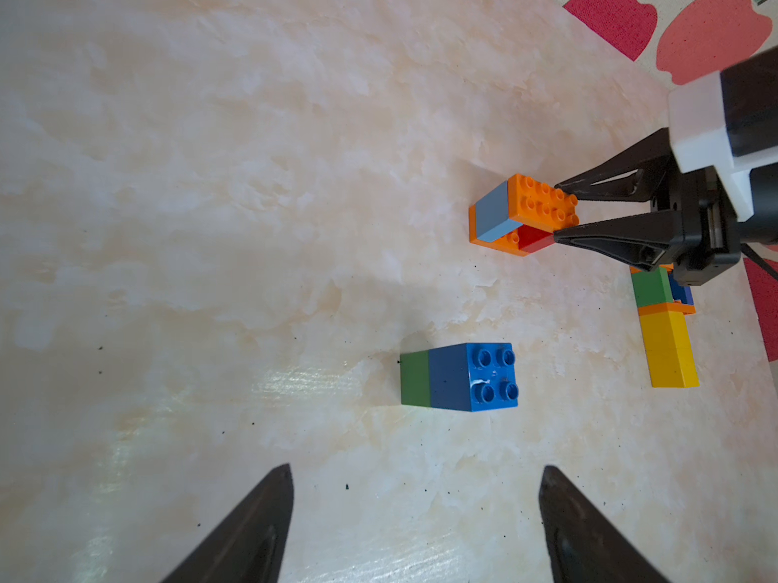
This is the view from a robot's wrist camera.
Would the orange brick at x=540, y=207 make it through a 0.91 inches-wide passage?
No
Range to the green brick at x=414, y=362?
21.6 centimetres
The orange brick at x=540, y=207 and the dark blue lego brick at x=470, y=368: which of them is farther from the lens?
The orange brick
